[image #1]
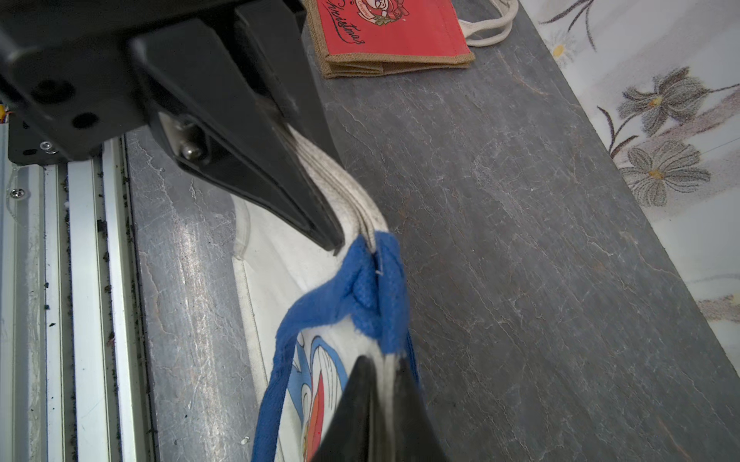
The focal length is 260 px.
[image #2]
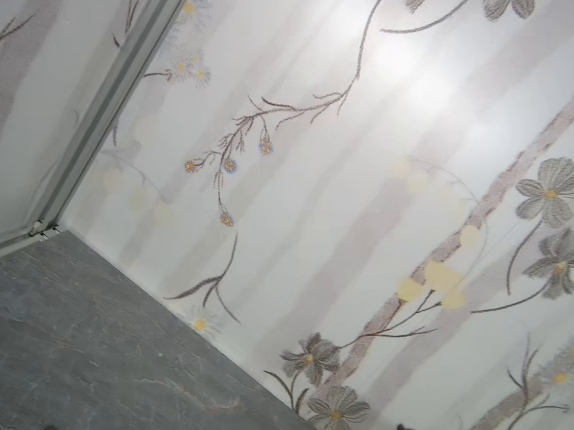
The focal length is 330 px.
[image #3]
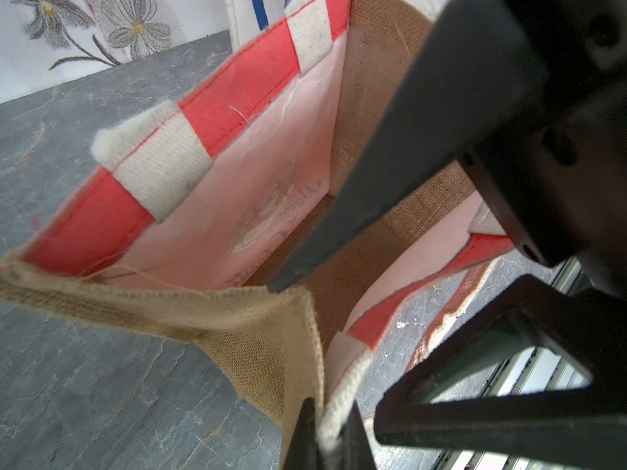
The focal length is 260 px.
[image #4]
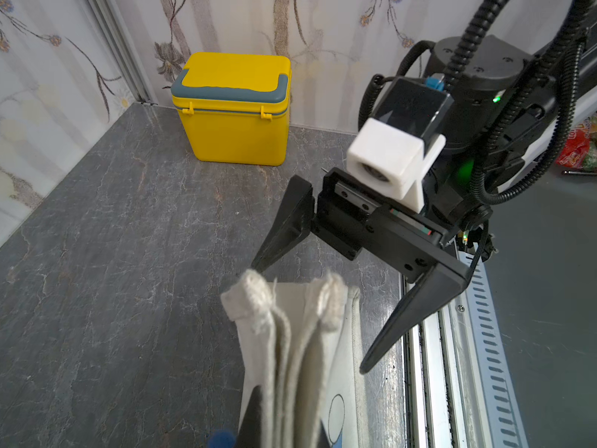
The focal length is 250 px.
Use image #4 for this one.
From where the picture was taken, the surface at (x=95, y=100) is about 21.6 inches away.
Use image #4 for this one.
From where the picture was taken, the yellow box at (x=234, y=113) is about 16.9 inches away.
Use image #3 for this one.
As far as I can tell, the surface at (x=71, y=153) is 14.6 inches from the camera.
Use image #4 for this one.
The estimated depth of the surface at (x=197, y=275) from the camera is 15.9 inches.
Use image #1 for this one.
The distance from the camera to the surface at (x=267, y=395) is 7.1 inches.
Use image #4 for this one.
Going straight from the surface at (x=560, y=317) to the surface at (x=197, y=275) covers 22.3 inches.
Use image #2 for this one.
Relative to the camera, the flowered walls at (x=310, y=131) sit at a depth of 20.1 inches.
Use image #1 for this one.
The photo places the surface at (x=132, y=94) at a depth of 3.6 inches.
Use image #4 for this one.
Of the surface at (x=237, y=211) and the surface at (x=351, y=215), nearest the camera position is the surface at (x=351, y=215).
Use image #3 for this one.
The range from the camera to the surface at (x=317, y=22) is 6.2 inches.
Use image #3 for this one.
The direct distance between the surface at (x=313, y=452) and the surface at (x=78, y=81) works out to 22.3 inches.
